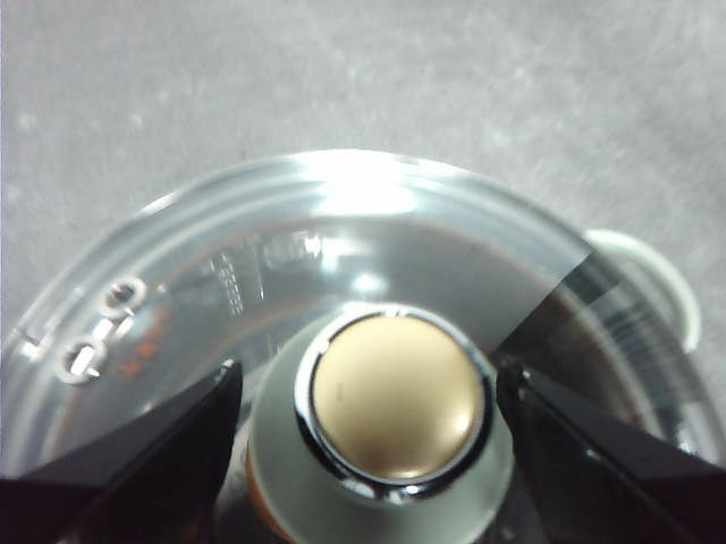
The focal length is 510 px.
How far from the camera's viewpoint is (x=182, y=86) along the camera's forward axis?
42.2cm

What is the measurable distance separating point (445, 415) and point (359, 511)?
1.16 inches

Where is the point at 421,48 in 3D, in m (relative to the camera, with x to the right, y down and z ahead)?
(0.045, -0.206, 0.472)

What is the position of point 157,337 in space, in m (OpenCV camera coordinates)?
(-0.084, 0.025, 0.202)

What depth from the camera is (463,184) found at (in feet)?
0.718

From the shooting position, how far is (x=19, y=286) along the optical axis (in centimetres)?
33.4

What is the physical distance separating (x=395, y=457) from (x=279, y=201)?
0.132 metres

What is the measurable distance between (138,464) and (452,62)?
454 mm

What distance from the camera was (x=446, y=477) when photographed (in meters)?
0.110

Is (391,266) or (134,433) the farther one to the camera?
(391,266)

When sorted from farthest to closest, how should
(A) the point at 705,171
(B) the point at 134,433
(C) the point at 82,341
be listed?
(A) the point at 705,171 > (C) the point at 82,341 > (B) the point at 134,433

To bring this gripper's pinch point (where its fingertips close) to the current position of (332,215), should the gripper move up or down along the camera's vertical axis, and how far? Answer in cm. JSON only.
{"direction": "up", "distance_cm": 5.1}

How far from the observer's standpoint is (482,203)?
0.217 m

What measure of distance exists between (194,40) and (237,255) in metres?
0.325

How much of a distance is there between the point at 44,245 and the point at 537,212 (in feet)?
1.044

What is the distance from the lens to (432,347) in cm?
12.3

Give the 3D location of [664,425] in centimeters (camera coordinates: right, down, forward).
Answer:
(10.5, 5.5, 18.6)

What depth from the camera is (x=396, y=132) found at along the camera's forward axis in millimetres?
418

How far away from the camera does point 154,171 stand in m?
0.378

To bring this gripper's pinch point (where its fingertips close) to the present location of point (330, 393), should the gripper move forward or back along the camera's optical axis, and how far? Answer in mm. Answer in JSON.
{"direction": "back", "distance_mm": 17}

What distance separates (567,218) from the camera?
1.274ft

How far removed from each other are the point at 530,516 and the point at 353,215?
129 mm

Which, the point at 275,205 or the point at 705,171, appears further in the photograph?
the point at 705,171

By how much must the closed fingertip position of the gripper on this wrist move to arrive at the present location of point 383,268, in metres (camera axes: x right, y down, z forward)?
(0.005, -0.029, 0.092)

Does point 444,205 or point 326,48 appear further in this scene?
point 326,48

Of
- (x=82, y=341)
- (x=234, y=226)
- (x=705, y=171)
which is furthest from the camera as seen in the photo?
(x=705, y=171)

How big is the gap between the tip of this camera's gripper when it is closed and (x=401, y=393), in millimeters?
17
